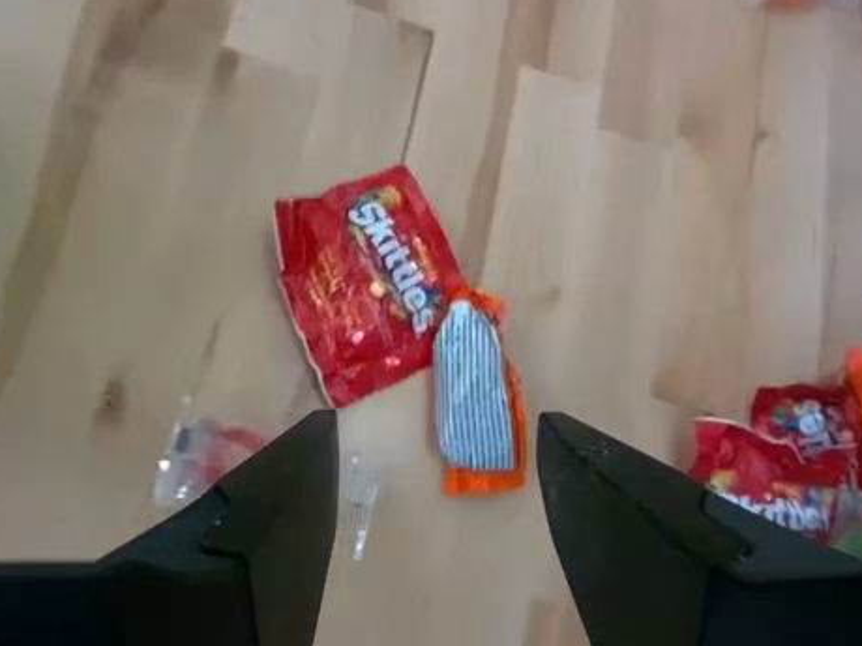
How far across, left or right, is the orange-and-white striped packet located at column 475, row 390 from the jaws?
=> right: 0.023 m
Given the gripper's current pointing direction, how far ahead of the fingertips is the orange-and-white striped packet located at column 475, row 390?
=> 0.112 m
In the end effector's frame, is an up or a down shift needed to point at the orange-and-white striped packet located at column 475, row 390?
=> down
